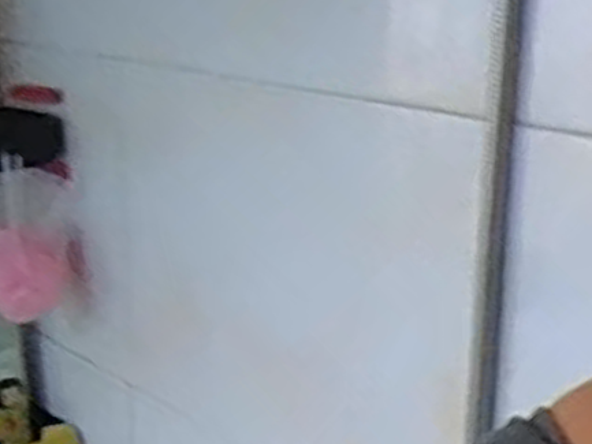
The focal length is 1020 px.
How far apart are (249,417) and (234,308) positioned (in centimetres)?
12.1

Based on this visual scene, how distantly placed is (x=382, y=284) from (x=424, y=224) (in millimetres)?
80

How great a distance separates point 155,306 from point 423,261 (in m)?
0.274

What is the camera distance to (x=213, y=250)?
1.023 meters

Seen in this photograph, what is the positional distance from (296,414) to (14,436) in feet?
0.944

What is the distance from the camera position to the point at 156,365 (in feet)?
3.513

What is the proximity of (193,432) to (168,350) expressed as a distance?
0.297ft

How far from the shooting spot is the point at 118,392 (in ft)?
3.476

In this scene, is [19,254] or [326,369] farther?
[326,369]

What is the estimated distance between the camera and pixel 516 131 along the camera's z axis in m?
0.575

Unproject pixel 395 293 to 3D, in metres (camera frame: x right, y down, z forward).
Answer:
(0.103, 0.073, 1.051)

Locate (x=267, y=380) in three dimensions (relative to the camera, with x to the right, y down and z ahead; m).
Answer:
(-0.029, 0.164, 1.064)

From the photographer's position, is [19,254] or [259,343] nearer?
[19,254]

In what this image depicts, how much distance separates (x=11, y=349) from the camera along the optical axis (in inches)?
41.89

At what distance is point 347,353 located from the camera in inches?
41.71

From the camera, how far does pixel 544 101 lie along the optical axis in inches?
22.15

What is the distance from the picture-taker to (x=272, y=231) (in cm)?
101.1

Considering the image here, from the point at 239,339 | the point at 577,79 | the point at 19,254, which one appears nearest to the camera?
the point at 577,79

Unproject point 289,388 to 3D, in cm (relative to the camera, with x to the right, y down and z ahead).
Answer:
(-0.7, 17.3, 106.6)

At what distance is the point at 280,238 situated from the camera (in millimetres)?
1012

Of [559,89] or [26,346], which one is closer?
[559,89]

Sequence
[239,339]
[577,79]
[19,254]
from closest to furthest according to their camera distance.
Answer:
1. [577,79]
2. [19,254]
3. [239,339]

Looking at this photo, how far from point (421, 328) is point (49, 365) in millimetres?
376
